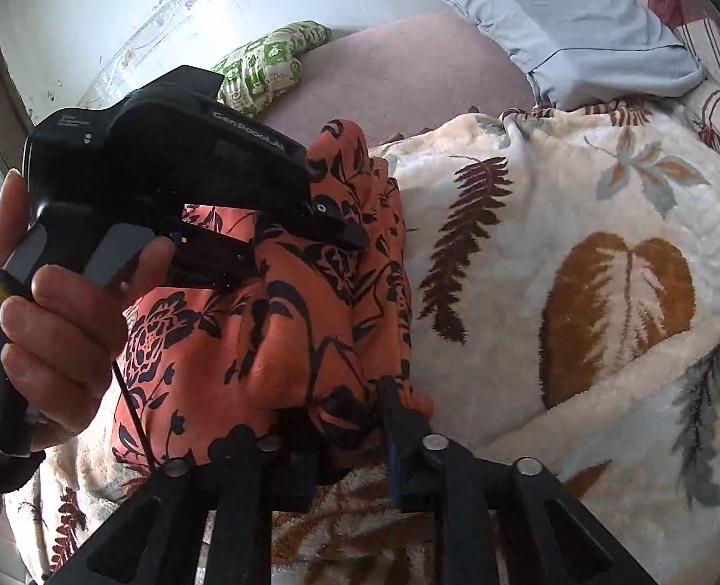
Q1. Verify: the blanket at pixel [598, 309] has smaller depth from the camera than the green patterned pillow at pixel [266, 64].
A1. yes

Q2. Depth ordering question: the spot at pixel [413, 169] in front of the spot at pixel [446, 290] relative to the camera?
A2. no

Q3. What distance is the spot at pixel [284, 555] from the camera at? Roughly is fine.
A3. 4in

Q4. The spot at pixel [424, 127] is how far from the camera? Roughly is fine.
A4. 17in

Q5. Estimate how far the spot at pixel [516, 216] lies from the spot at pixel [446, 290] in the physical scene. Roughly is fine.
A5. 4in

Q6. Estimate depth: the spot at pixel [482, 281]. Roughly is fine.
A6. 8in

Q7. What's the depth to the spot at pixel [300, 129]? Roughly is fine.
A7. 18in

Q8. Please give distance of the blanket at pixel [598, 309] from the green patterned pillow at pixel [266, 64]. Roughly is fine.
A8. 19in

